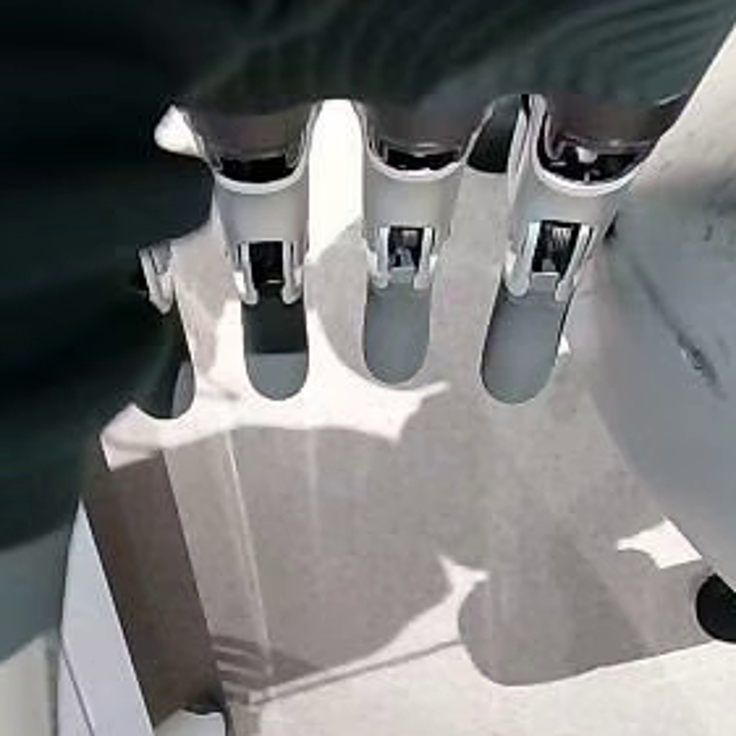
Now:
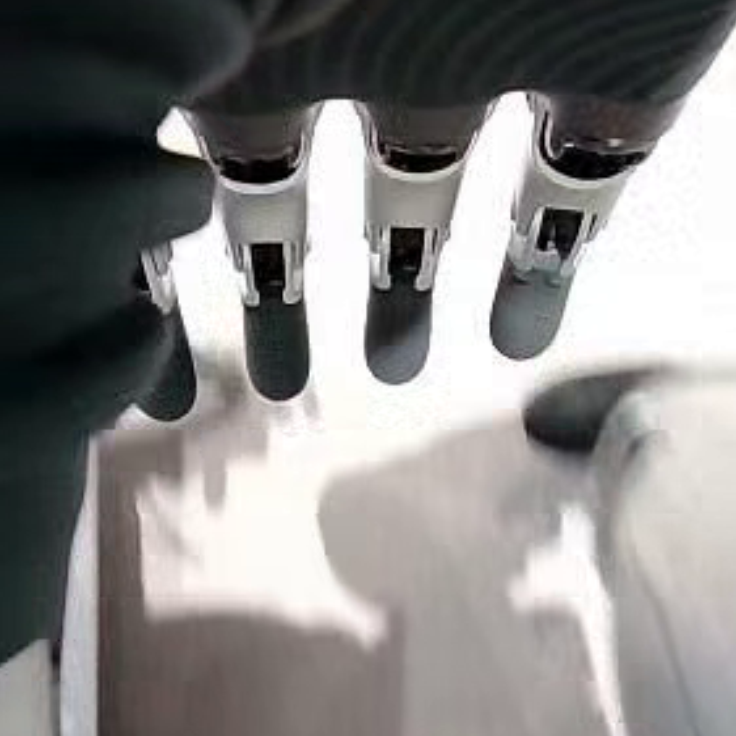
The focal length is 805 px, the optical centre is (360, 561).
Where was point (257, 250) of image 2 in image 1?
on the gripper
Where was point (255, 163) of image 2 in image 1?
on the gripper
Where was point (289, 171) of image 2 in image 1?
on the gripper
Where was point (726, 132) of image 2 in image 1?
out of view
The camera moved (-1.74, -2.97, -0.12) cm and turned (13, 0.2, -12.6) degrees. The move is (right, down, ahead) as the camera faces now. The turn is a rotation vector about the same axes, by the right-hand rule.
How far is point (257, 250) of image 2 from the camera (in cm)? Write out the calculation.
In image 1: it moves with the camera, so can't triangulate
Depth by eye ≈ 14.0 cm
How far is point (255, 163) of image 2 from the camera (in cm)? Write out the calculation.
In image 1: it moves with the camera, so can't triangulate
Depth by eye ≈ 11.9 cm
